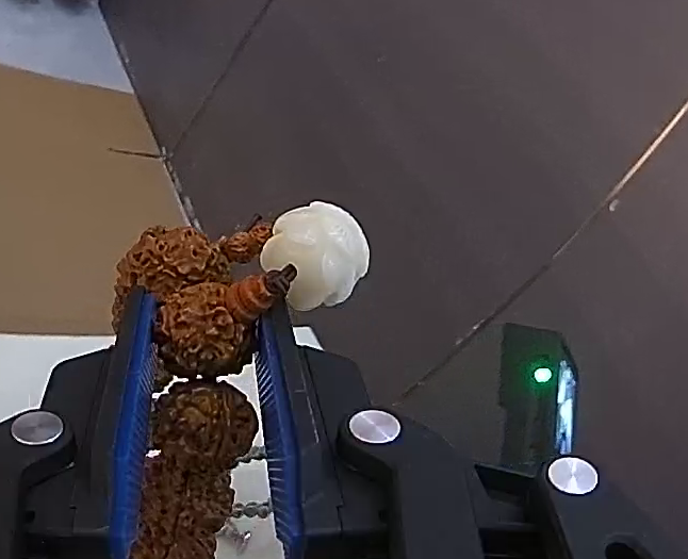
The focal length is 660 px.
nearer of point <522, 342> and point <265, 137>	point <522, 342>
point <323, 403> distance from viewpoint (cm)	9.2
nearer of point <577, 323> and point <423, 20>	point <577, 323>
